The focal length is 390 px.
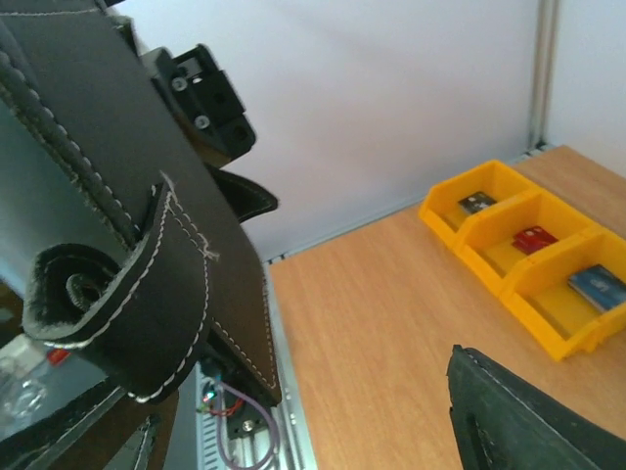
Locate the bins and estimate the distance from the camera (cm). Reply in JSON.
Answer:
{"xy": [545, 332], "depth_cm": 51.7}

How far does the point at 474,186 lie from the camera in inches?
29.94

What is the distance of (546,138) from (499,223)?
365 mm

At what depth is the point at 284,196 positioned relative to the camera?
0.826 metres

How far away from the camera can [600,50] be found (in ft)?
2.176

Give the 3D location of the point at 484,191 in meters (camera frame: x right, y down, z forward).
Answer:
(0.350, -0.082, 0.770)

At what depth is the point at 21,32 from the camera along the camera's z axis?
7.2 cm

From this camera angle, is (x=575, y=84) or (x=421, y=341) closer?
(x=421, y=341)

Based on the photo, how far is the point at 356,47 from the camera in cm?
67.6

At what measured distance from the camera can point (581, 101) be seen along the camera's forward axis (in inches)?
29.27

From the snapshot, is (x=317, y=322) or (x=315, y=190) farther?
(x=315, y=190)

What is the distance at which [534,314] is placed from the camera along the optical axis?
20.96 inches

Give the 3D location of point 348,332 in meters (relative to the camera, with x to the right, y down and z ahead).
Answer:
(0.065, 0.171, 0.657)

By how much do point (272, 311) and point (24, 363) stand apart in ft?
1.722

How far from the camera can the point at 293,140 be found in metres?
0.753

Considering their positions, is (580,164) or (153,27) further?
(580,164)

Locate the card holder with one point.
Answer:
(153, 225)

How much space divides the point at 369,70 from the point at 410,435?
0.603 meters

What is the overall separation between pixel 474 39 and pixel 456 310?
0.506 metres
